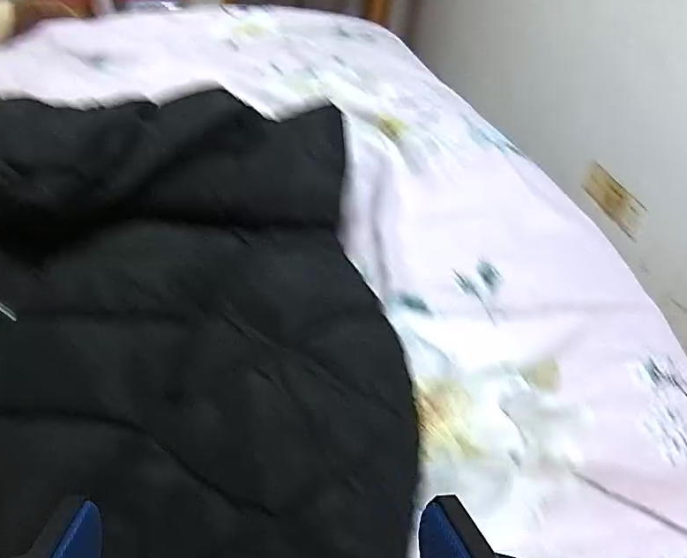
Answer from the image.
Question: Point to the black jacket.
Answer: (x=83, y=365)

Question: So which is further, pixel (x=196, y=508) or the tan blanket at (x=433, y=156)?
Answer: not found

